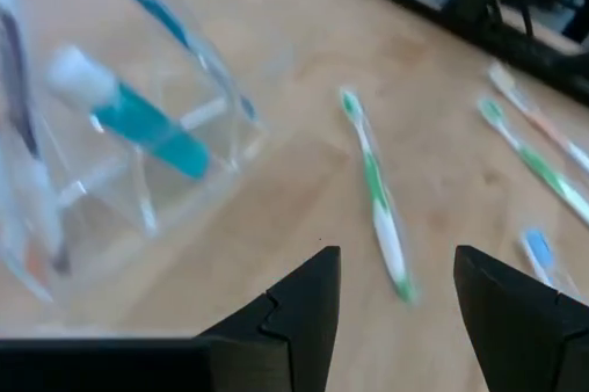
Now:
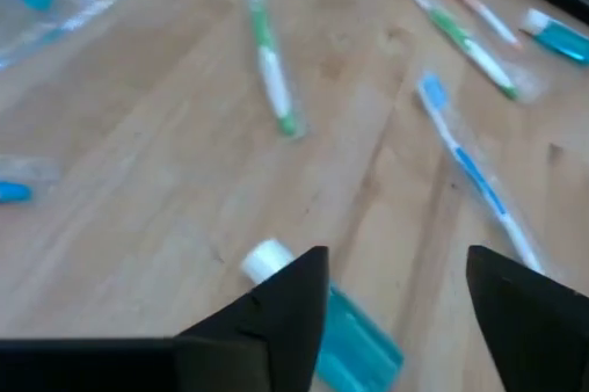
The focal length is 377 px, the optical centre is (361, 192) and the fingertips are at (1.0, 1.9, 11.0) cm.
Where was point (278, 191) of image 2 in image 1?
[400, 365]
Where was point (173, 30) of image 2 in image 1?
[296, 186]
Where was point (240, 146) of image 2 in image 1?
[363, 313]
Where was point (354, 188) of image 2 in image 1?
[468, 360]
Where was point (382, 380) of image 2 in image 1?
out of view
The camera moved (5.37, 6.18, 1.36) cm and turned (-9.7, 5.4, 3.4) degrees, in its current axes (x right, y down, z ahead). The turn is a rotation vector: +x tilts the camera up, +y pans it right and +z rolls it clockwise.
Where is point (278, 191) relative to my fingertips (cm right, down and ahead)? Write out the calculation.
Same point in image 1: (400, 365)
Lens distortion: small
Without the rotation = (400, 365) rotated by (9.7, -5.4, -3.4) degrees = (371, 290)
Parallax in y = 290 - 191 = 99 px
Pixels from centre = 290 - 192 = 98 px
Depth = (focal length × move down - pixels from centre × move ahead) / parallax = (377 × 6.18 - 98 × 1.36) / 99 = (2329.86 - 133.28) / 99 = 2196.58 / 99 = 22.2 cm
Right of the camera = (x - centre x) × depth / focal length = (278 - 361) × 22.2 / 377 = -4.9 cm
Down from the camera = (y - centre y) × depth / focal length = (191 - 192) × 22.2 / 377 = -0.1 cm
Offset = (right, down, depth) - fingertips = (-4.9, -0.1, 22.2) - (1.0, 1.9, 11.0) = (-5.9, -2.0, 11.2) cm
Would the fingertips close on that exact spot? no
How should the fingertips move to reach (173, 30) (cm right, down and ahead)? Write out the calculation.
Same point in image 1: (296, 186)
Lens distortion: small
Without the rotation = (296, 186) rotated by (9.7, -5.4, -3.4) degrees = (255, 126)
Parallax in y = 126 - 30 = 96 px
Pixels from centre = 126 - 192 = -66 px
Depth = (focal length × move down - pixels from centre × move ahead) / parallax = (377 × 6.18 - (-66) × 1.36) / 96 = (2329.86 - (-89.76)) / 96 = 2419.62 / 96 = 25.2 cm
Right of the camera ≈ -12.7 cm
Down from the camera ≈ -11.0 cm
Offset = (right, down, depth) - fingertips = (-12.7, -11.0, 25.2) - (1.0, 1.9, 11.0) = (-13.7, -12.9, 14.2) cm
Would the fingertips close on that exact spot? no
